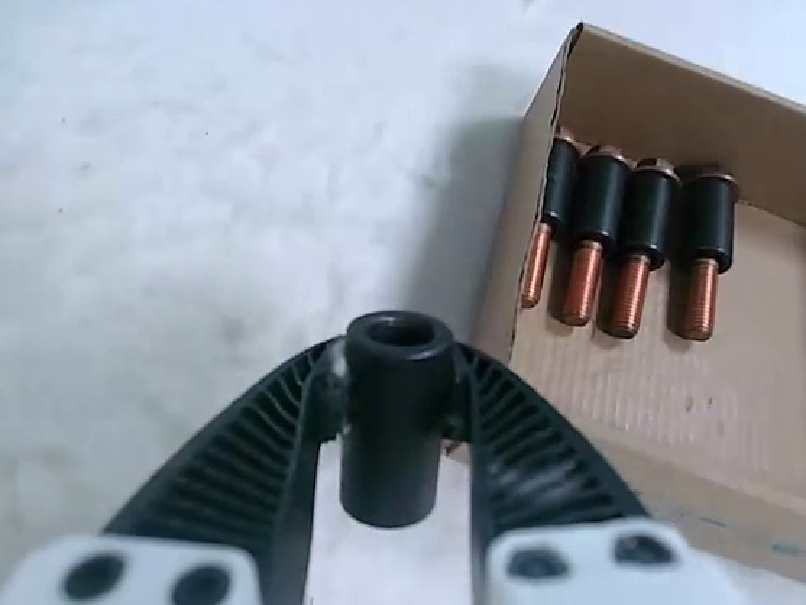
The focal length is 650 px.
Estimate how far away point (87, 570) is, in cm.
7.1
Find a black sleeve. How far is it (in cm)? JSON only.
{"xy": [395, 419], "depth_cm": 12.5}
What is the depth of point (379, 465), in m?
0.129
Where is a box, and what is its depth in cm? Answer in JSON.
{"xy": [703, 419], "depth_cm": 21.9}
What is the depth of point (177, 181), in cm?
21.8
